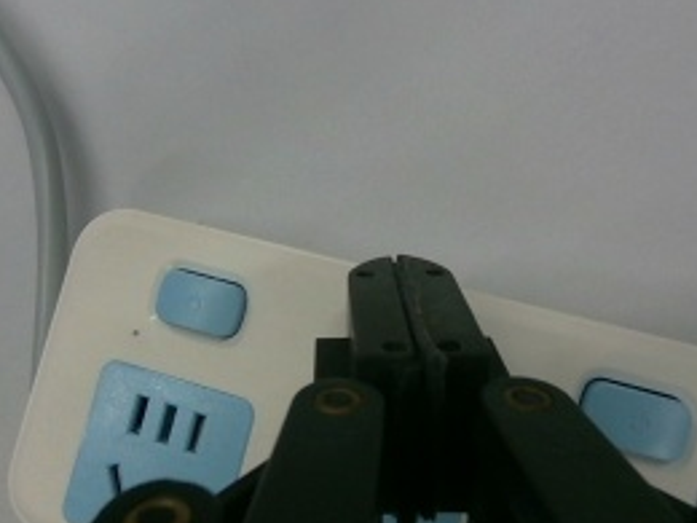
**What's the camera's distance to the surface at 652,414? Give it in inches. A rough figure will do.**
4 in or so.

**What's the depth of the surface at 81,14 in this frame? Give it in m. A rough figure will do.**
About 0.17 m.

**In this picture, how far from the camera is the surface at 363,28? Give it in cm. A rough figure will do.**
About 15 cm.

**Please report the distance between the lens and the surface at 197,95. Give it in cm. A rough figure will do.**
The surface at 197,95 sits about 16 cm away.

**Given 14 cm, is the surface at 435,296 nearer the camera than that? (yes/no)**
Yes

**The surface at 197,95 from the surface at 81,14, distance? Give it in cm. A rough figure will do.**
Straight line: 4 cm.

